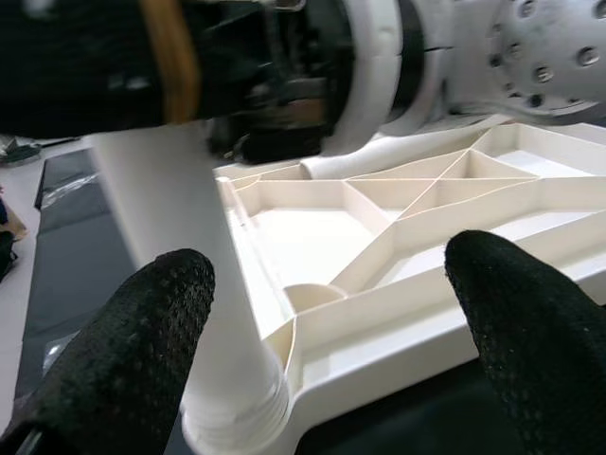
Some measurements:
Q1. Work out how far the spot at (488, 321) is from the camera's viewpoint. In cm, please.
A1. 7.9 centimetres from the camera.

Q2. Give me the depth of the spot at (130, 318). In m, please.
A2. It's about 0.066 metres away.

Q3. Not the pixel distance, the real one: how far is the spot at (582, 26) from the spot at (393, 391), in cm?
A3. They're about 18.6 centimetres apart.

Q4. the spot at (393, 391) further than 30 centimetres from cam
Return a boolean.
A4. False

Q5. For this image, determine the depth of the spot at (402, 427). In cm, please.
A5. About 20.1 centimetres from the camera.

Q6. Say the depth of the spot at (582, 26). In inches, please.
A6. Its depth is about 3.8 inches.

